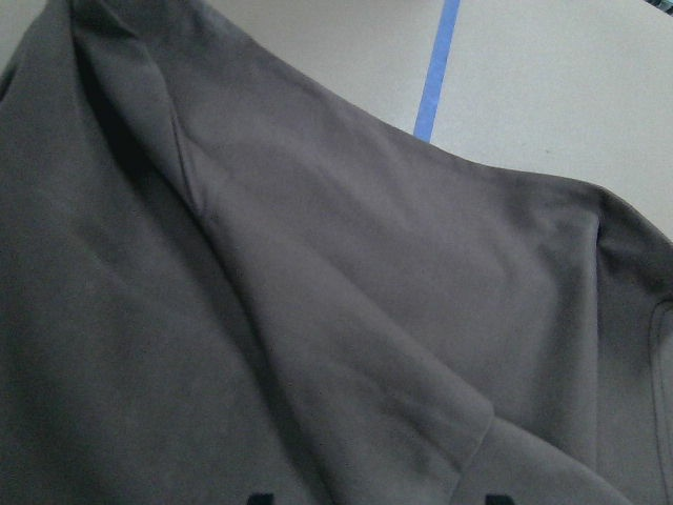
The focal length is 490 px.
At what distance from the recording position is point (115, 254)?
0.185 meters

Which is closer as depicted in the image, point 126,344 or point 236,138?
point 126,344

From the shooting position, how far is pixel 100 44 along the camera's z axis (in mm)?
200

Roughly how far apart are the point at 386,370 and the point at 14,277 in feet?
0.468

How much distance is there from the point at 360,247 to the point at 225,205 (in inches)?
2.48

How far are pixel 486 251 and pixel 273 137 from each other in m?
0.121

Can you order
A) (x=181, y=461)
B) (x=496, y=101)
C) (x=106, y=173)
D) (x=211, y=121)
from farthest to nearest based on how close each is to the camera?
1. (x=496, y=101)
2. (x=211, y=121)
3. (x=106, y=173)
4. (x=181, y=461)

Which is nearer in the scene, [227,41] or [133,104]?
[133,104]

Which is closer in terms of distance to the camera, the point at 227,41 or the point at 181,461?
the point at 181,461

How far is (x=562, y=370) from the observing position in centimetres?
23.6

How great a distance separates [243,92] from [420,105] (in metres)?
0.098

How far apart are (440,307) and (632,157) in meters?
0.189

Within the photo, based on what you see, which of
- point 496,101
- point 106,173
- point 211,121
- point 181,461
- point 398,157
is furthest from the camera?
point 496,101

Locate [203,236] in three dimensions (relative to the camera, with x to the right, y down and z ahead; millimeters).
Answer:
(-53, -6, 194)

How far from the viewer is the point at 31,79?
191mm

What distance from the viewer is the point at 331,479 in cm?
18.3

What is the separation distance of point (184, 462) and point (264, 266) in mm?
79

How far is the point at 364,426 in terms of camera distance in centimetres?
19.3

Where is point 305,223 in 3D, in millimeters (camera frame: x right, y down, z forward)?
(-15, -12, 219)

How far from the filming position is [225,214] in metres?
0.203

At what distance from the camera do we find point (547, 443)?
218mm

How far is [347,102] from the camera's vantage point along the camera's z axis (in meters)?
0.250

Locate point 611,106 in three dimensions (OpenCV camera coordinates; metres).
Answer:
(0.183, -0.097, 0.325)
